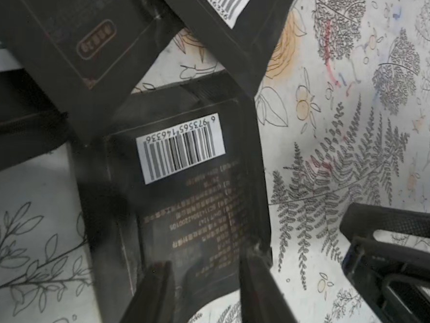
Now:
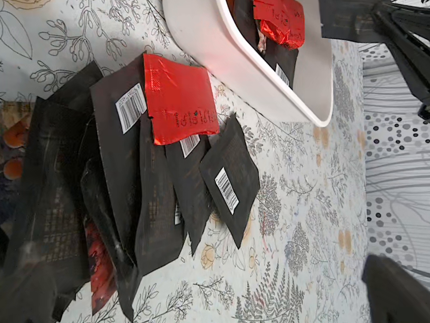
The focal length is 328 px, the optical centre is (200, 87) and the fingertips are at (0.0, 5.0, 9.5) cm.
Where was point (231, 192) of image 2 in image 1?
out of view
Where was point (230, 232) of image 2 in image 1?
[226, 66]
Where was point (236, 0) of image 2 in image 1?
out of view
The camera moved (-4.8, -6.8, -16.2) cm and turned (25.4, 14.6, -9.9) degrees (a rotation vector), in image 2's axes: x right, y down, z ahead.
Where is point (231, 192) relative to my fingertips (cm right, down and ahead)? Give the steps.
Same point in image 1: out of view, so can't triangulate
Depth ≈ 28.6 cm
Right of the camera ≈ 2.6 cm
Down from the camera ≈ 8.6 cm
Offset = (right, down, depth) − fingertips = (2.6, 8.6, 28.6) − (0.0, 5.0, 9.5) = (2.6, 3.6, 19.1) cm
Between the fingers? no
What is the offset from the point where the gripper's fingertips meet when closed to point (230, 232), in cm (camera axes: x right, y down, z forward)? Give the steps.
Same point in image 1: (226, 66)
Lens distortion: small
Without the rotation = (226, 66) rotated by (-25.4, -14.6, 9.9) degrees = (129, 216)
Disparity in x = 129 − 230 = -101 px
Pixels from centre = 129 − 200 = -71 px
Depth = (focal length × move right − pixels from centre × move ahead) / disparity = (328 × (-4.8) − (-71) × (-16.2)) / (-101) = (-1574.4 − 1150.2) / (-101) = -2724.6 / (-101) = 27.0 cm
Right of the camera ≈ 2.5 cm
Down from the camera ≈ 11.2 cm
Offset = (right, down, depth) − fingertips = (2.5, 11.2, 27.0) − (0.0, 5.0, 9.5) = (2.5, 6.2, 17.5) cm
Between the fingers? no
